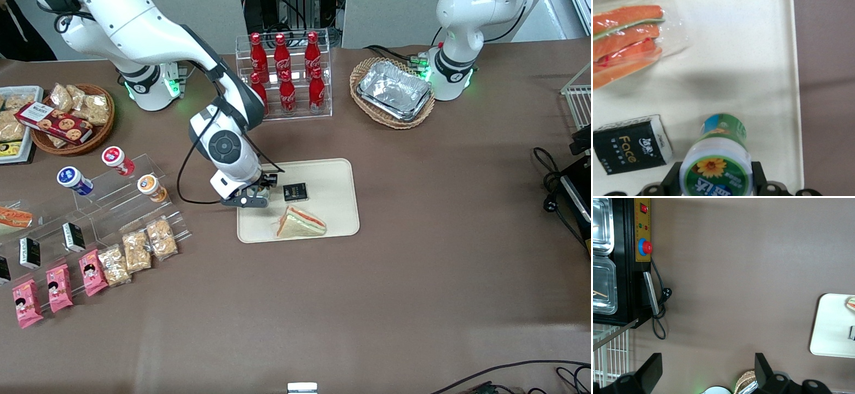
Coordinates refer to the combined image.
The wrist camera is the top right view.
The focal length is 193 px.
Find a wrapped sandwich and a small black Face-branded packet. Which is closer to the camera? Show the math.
Wrapped sandwich: at (617, 43), depth ≈ 14.4 cm
Small black Face-branded packet: at (630, 143), depth ≈ 19.8 cm
Comparison: 14.4 < 19.8
Closer to the camera: wrapped sandwich
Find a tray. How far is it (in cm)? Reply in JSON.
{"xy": [759, 83], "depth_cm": 20.3}
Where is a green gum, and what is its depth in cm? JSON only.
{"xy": [715, 175], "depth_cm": 13.6}
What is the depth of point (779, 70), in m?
0.198
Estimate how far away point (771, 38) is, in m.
0.189
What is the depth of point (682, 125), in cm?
22.1
